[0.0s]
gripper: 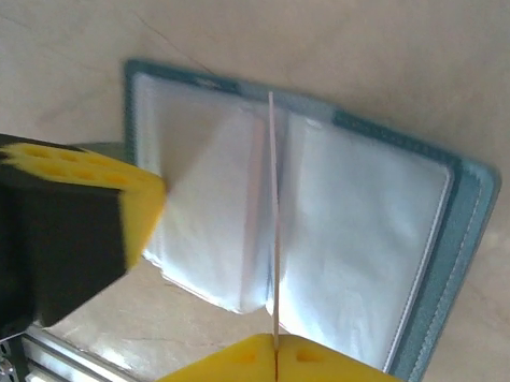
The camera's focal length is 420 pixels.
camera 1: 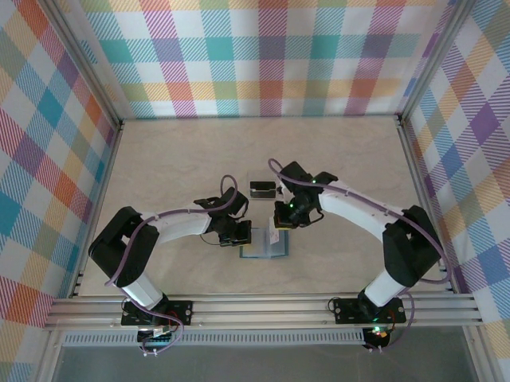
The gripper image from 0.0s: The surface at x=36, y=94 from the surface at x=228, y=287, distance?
14.3 centimeters.

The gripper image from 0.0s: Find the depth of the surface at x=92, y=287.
16.0 centimeters.

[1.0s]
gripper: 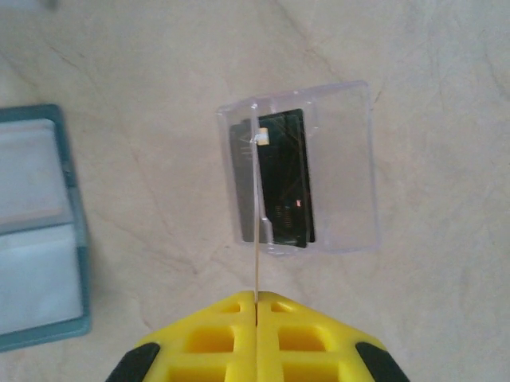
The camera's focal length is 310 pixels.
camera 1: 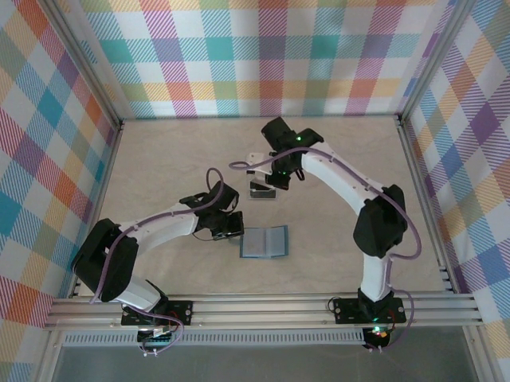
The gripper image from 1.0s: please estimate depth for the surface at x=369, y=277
27.0 centimeters.

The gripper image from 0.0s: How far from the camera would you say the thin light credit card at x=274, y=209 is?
16.5 centimeters.

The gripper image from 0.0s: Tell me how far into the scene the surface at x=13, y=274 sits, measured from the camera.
14.3 centimeters.

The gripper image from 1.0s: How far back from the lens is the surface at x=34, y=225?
20.9 centimeters.

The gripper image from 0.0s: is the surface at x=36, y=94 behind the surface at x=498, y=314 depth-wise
Yes.

